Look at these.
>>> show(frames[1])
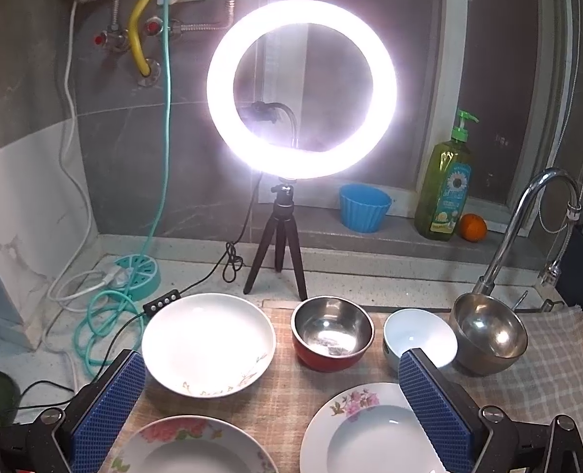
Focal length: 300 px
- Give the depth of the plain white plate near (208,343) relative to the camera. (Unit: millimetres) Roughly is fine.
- Estimated at 395 mm.
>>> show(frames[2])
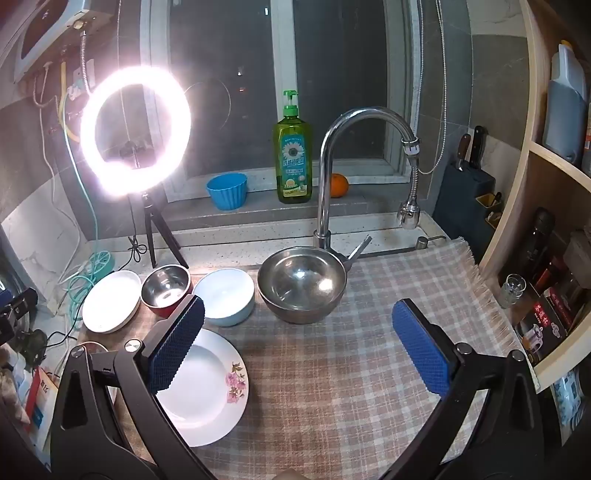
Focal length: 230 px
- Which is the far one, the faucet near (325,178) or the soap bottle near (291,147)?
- The soap bottle is further away.
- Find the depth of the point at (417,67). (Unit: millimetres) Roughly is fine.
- Close to 457 mm.
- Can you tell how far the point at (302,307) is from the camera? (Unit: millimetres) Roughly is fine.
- Maybe 359 mm.
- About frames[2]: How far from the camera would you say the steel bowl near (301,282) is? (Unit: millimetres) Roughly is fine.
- Looks like 402 mm.
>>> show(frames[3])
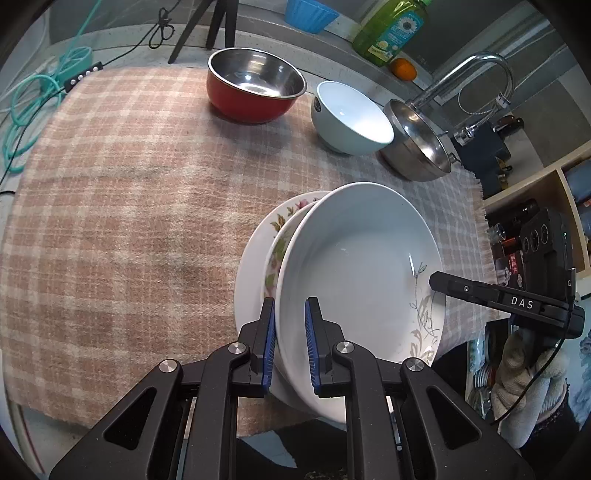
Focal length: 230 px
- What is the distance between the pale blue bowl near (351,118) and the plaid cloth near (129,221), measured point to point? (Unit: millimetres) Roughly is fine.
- Somewhere around 286 mm.
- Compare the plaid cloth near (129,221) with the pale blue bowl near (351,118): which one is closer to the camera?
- The plaid cloth sits closer.
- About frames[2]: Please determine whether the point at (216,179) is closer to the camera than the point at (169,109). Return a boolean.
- false
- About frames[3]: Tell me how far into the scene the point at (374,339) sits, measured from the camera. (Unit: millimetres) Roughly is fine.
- Roughly 166 mm.
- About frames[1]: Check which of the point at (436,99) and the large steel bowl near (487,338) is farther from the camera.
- The point at (436,99) is further away.
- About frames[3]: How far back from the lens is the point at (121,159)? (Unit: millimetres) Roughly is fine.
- Roughly 156 mm from the viewpoint.
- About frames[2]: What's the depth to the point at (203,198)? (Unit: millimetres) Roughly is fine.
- 651 mm.
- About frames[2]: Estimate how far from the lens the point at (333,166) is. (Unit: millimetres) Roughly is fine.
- 683 mm from the camera.
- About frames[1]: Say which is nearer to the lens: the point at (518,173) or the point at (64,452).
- It's the point at (64,452).
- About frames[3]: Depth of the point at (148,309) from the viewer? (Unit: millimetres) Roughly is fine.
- About 140 mm from the camera.
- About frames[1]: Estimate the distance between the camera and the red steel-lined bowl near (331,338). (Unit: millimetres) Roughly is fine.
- Roughly 411 mm from the viewpoint.
